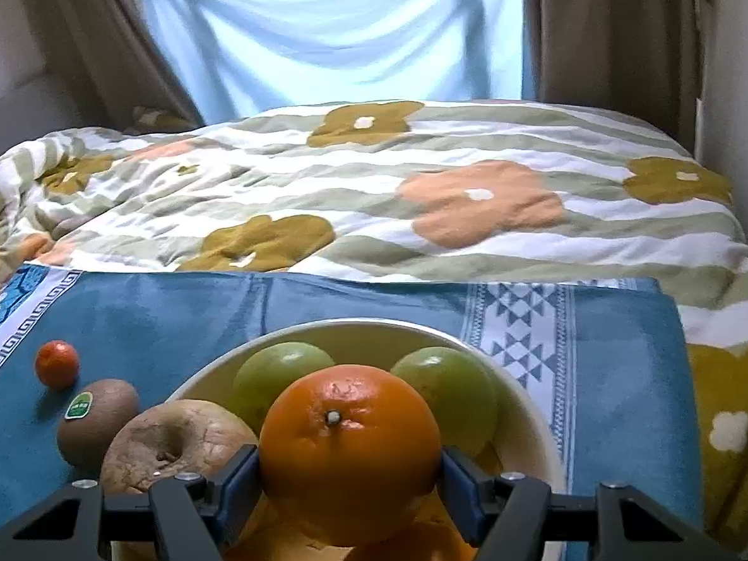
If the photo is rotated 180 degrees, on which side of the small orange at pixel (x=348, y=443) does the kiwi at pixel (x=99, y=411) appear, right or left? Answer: Right
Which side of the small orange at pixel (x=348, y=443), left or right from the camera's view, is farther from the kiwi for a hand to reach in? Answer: Right
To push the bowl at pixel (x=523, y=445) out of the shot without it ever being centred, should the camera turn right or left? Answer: Left
